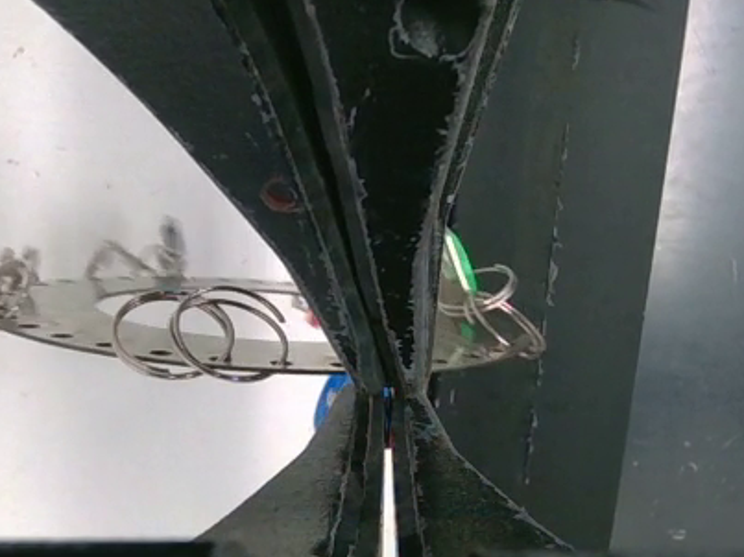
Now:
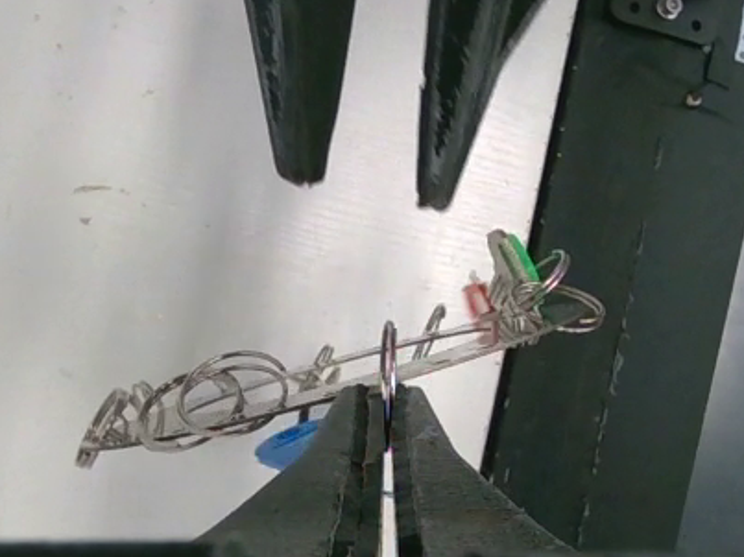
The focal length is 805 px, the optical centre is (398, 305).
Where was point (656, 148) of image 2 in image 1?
[572, 45]
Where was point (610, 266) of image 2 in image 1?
[535, 175]
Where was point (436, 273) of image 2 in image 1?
hidden
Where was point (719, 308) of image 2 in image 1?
[651, 205]
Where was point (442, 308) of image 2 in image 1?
hidden
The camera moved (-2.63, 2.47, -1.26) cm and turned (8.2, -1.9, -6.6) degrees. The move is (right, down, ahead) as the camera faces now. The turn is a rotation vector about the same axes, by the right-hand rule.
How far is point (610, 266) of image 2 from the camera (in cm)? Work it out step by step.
Same point in image 1: (535, 175)
Lens distortion: small
Without the rotation = (535, 175) rotated by (-8.2, 1.9, 6.6) degrees = (568, 309)
Parallax in y = 309 − 266 = 43 px
Pixels from centre = 309 − 305 = 4 px
Depth = (focal length × move down − pixels from centre × move ahead) / parallax = (805 × 2.47 − 4 × (-1.26)) / 43 = (1988.35 − (-5.04)) / 43 = 1993.39 / 43 = 46.4 cm
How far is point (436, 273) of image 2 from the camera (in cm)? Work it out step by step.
Same point in image 1: hidden, so can't triangulate
Estimated depth ≈ 44.4 cm
